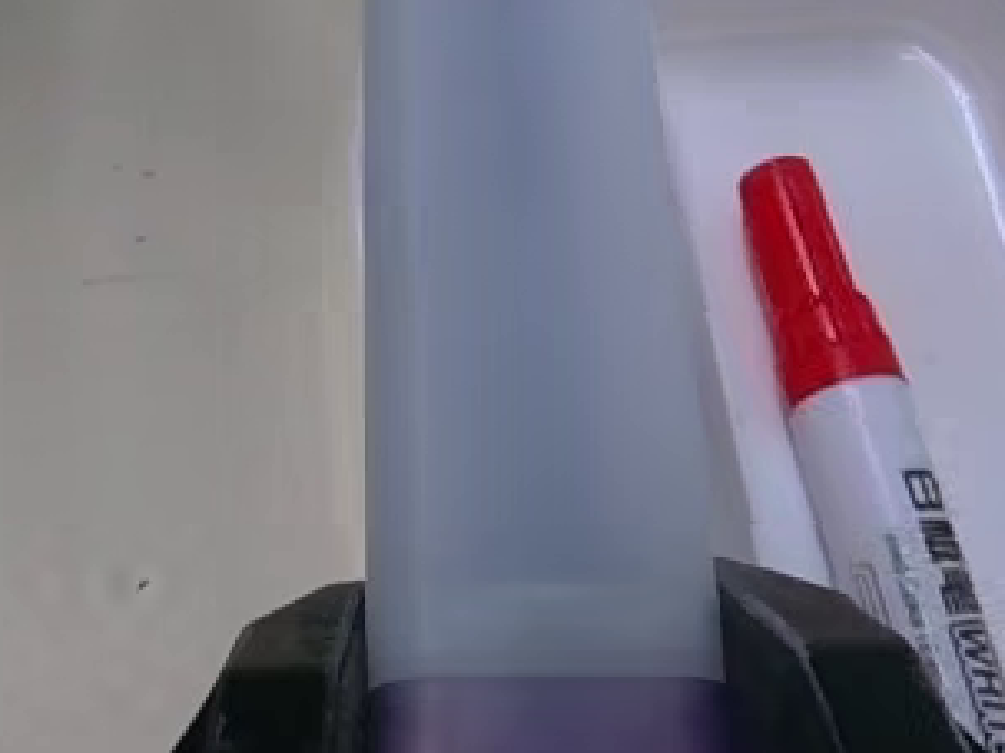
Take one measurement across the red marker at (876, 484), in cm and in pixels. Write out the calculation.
Physical span: about 1.4 cm
Opposite edges: (813, 506), (929, 467)
Span in pixels = sqrt((929 - 813)^2 + (506 - 467)^2) = 122 px
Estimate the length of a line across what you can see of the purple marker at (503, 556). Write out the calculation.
Physical span: about 2.3 cm
Opposite edges: (368, 558), (706, 555)
Span in pixels = sqrt((706 - 368)^2 + (558 - 555)^2) = 338 px
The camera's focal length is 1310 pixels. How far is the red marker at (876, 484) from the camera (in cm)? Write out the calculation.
Depth = focal length * physical span / span in pixels = 1310 * 1.4 / 122 = 15.0 cm
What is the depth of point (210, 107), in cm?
17.9
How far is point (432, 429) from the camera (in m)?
0.09
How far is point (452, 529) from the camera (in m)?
0.09
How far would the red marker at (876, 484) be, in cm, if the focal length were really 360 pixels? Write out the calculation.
Depth = focal length * physical span / span in pixels = 360 * 1.4 / 122 = 4.1 cm
